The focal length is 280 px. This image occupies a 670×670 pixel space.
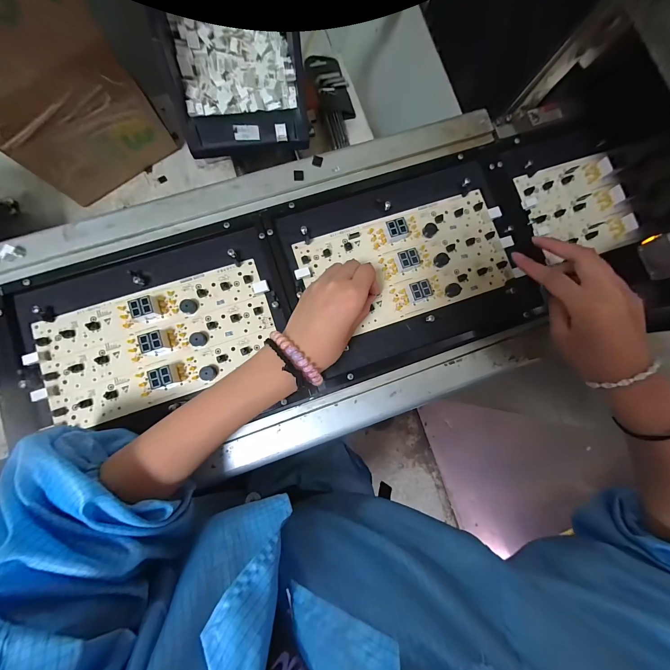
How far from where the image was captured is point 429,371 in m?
0.334

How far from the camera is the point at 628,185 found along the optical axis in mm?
375

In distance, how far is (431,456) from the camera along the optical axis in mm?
1082

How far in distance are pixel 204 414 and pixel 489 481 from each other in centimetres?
123.0

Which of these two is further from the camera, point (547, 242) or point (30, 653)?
point (547, 242)

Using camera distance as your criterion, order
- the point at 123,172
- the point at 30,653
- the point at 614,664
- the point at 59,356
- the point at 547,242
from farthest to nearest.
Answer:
the point at 123,172, the point at 59,356, the point at 547,242, the point at 614,664, the point at 30,653

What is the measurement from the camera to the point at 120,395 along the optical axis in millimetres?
318

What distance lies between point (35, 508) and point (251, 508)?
0.148m

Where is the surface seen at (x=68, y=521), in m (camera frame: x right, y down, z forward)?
(-0.184, 0.129, 0.196)

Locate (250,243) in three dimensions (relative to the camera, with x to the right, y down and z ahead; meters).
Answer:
(-0.103, -0.111, 0.346)

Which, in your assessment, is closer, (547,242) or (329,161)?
(547,242)

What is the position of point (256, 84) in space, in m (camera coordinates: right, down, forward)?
(-0.099, -0.314, 0.354)

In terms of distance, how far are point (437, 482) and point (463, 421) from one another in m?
0.255

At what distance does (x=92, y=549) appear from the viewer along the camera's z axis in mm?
190

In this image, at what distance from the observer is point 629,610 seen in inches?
8.63

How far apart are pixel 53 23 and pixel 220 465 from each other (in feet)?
1.546

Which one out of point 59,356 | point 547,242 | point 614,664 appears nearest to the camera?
point 614,664

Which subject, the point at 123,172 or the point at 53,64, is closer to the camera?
the point at 53,64

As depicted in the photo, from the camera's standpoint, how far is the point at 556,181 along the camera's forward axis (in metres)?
0.382

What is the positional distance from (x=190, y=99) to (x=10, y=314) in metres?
0.322

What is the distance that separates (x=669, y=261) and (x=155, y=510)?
503 mm

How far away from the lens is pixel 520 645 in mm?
187

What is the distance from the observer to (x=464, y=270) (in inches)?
14.05
